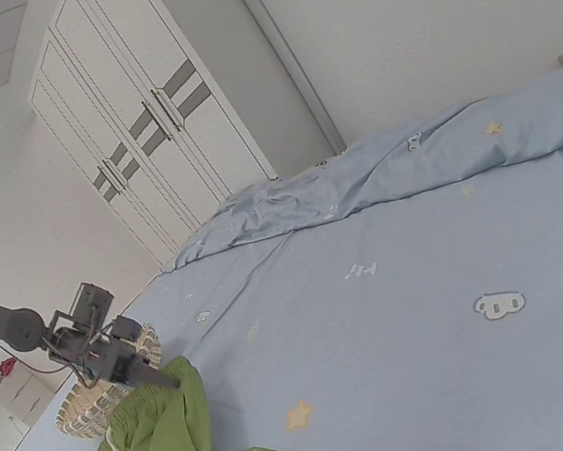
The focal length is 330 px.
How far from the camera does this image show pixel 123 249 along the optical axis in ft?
8.611

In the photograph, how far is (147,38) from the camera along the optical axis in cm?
145.1

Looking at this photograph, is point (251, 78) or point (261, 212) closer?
point (261, 212)

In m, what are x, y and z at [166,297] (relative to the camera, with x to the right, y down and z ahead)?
(-0.376, 0.218, 1.064)

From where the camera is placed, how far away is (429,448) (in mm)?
195

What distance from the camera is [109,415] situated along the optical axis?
487 mm

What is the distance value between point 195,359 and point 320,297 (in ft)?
0.856

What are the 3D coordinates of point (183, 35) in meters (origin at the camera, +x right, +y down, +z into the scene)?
(-0.422, -0.793, 1.360)

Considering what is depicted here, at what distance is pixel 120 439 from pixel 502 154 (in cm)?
72.9

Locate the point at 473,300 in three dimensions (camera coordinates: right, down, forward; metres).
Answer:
(0.196, 0.071, 0.299)

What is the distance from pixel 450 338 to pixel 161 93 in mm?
1683

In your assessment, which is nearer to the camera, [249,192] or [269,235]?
[269,235]

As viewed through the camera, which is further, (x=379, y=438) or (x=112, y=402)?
(x=112, y=402)

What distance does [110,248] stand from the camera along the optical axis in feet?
8.542

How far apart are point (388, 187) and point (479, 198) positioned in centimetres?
20.9

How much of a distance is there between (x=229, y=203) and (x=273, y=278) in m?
0.786

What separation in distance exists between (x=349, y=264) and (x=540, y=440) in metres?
0.388

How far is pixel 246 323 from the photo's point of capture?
559mm

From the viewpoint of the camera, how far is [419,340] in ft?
0.979

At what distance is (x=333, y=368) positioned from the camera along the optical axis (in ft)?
1.112

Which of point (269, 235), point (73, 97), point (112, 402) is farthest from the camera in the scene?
point (73, 97)

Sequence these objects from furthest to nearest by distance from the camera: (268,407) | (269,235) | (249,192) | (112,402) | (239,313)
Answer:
1. (249,192)
2. (269,235)
3. (239,313)
4. (112,402)
5. (268,407)

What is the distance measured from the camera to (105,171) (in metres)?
2.227
